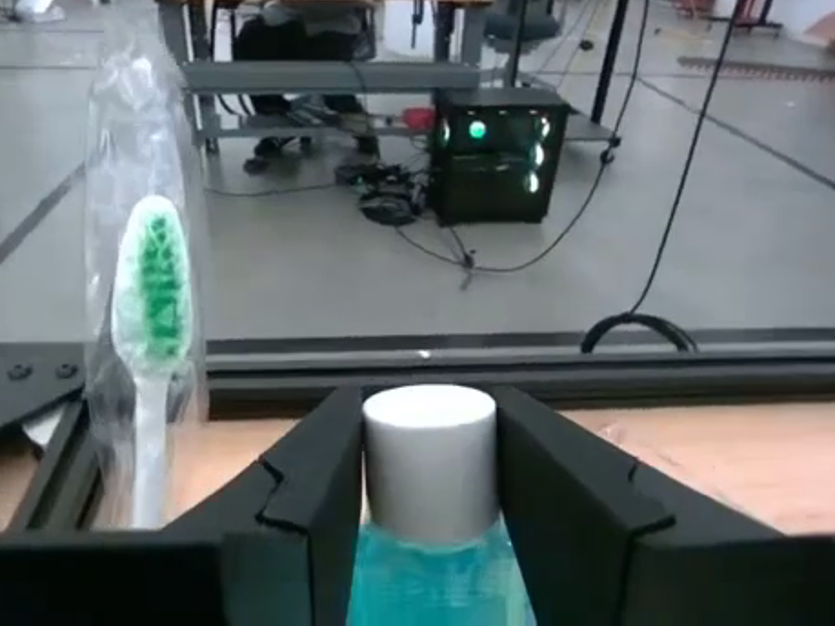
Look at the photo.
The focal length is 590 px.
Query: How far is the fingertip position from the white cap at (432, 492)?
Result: 20mm
